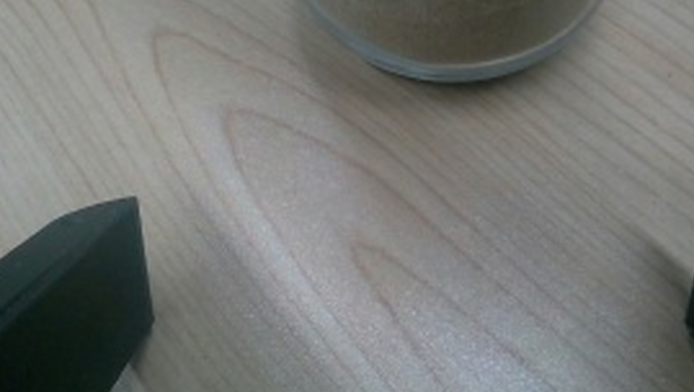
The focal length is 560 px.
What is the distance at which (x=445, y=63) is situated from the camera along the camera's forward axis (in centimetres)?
10.4

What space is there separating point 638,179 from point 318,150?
0.203 ft

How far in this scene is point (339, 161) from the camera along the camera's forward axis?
0.359 ft

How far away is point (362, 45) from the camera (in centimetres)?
10.9

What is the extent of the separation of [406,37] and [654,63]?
56mm

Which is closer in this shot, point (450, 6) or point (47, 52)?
point (450, 6)

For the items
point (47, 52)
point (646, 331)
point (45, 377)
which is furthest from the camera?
point (47, 52)

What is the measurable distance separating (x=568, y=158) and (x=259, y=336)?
0.067 m

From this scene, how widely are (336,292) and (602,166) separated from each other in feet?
0.185

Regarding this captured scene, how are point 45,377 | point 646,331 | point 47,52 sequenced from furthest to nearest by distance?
point 47,52 > point 646,331 > point 45,377

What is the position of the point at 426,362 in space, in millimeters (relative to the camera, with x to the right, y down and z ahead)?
(13, 27, 92)

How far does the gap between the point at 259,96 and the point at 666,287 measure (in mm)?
85

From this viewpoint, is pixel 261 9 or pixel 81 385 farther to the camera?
pixel 261 9

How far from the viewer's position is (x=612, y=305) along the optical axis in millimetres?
95

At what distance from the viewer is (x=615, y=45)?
0.119m

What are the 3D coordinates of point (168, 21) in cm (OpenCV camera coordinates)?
(-4.0, -4.0, 12.7)

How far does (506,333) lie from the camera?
0.093 m

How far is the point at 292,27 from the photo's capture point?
0.409 ft

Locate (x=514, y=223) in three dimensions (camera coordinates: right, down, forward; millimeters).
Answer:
(31, 5, 102)

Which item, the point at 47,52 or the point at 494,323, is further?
the point at 47,52

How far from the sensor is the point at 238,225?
4.12 inches

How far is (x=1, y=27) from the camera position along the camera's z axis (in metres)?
0.129
